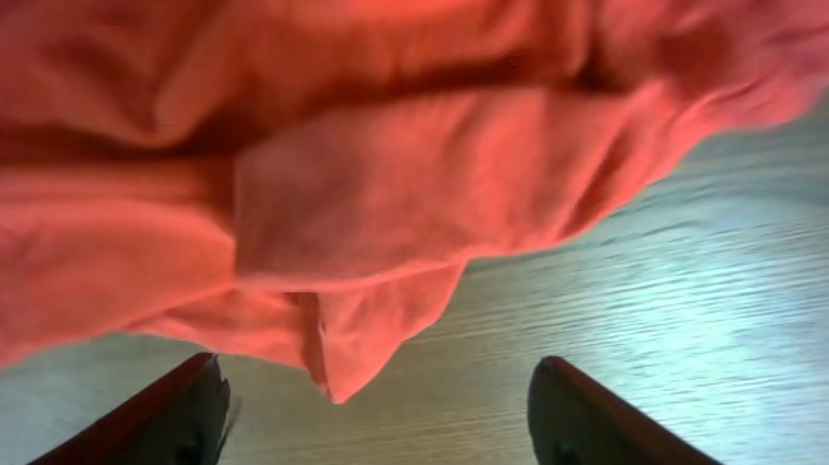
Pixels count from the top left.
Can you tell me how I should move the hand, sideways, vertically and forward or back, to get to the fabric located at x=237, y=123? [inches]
left 2.1; up 0.8; forward 4.2
